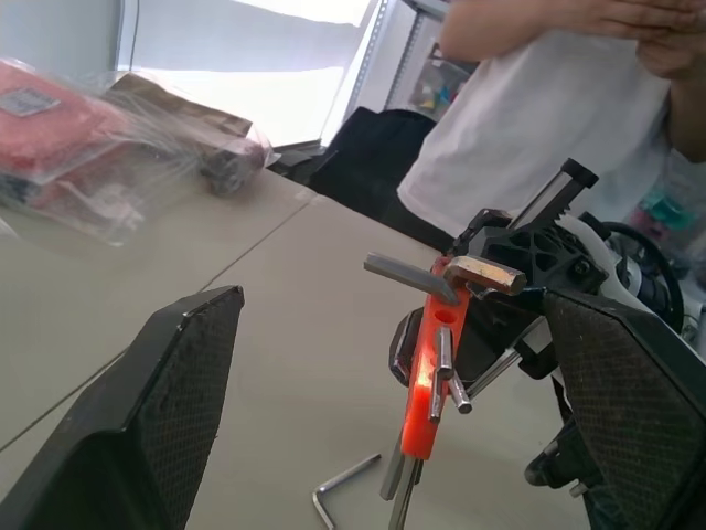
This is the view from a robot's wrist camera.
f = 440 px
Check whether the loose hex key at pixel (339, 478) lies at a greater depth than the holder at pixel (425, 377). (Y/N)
Y.
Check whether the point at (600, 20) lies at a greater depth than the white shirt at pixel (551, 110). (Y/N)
N.
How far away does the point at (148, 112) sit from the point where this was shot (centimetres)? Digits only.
54.8
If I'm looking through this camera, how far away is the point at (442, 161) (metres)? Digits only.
0.744
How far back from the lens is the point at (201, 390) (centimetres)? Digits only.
7.6
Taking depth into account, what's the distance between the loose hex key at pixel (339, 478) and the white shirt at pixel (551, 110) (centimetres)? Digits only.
60.1
